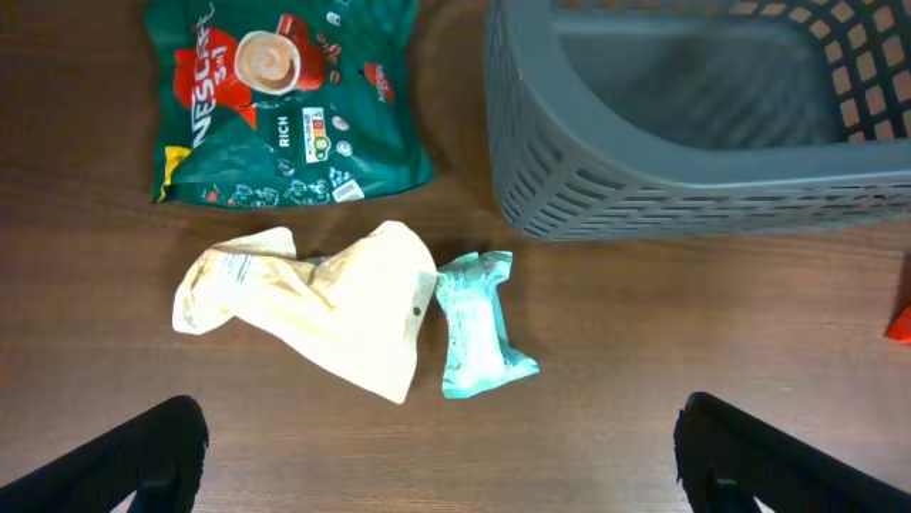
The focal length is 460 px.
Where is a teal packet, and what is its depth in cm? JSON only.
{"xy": [486, 364], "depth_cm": 37.7}
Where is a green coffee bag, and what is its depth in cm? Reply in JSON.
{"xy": [286, 134], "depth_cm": 36.3}
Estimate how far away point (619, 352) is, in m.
0.431
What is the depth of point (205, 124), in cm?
36.7
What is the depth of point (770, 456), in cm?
6.9
